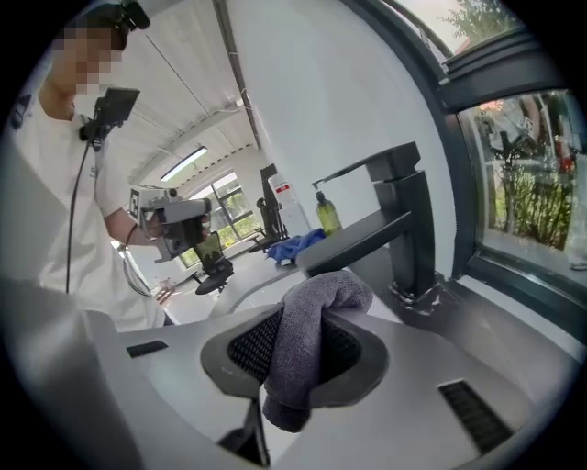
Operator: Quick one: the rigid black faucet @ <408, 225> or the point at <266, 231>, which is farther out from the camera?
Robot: The point at <266, 231>
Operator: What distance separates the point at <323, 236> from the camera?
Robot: Approximately 0.432 meters
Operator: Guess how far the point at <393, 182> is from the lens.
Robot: Approximately 0.102 meters
